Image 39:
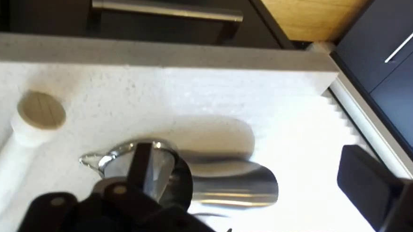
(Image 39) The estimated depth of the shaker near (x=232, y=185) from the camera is 46.5 centimetres.
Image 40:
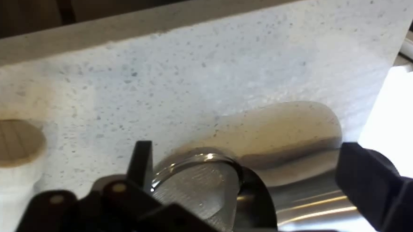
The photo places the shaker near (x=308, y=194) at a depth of 31.9 centimetres.
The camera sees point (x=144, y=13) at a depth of 22.1 centimetres.
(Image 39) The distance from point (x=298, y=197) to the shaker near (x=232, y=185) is 100.4 centimetres.
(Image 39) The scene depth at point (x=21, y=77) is 26.5 centimetres.
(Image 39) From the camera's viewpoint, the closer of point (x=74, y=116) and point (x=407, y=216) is point (x=407, y=216).
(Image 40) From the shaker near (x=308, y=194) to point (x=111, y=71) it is 20.9 centimetres.
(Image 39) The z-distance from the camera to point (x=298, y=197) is 138.8 centimetres.
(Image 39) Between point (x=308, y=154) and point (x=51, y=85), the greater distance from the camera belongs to point (x=308, y=154).
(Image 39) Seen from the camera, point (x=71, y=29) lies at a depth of 31.8 centimetres.
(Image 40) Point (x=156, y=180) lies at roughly 28.5 centimetres from the camera.
